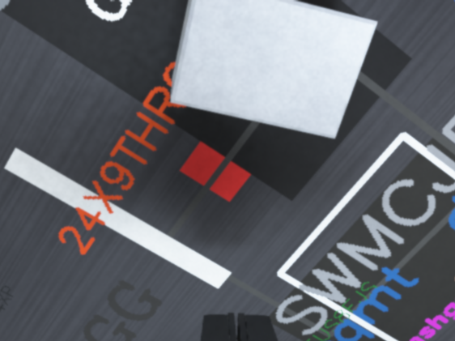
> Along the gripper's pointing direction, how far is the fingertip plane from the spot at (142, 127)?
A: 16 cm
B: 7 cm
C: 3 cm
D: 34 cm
C
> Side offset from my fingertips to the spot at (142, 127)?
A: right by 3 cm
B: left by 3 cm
B
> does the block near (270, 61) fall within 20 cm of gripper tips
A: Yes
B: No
A
